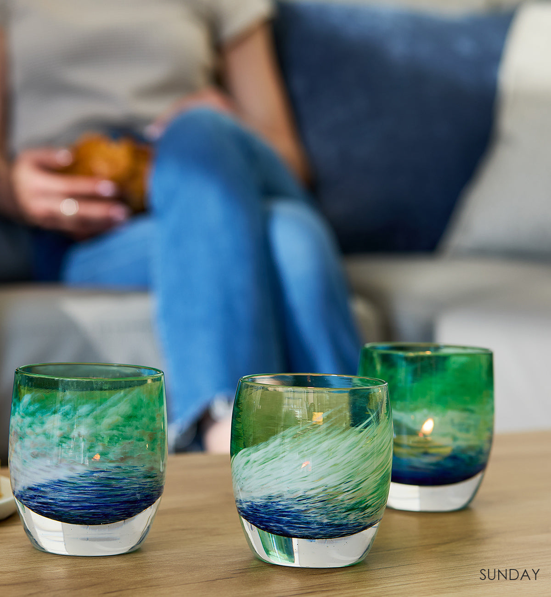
Q: distance from the green and blue glass votive at (312, 467) to the glass votive candle holder at (88, 454)? A rough figure will do.
A: Roughly 110 millimetres in a straight line.
Q: Measure the width of the green and blue glass votive at (312, 467) from the image. A rough figure will do.
A: 78 millimetres wide.
Q: Give your best guess for how wide the glass votive candle holder at (88, 454) is. A rough figure will do.
A: About 77 millimetres across.
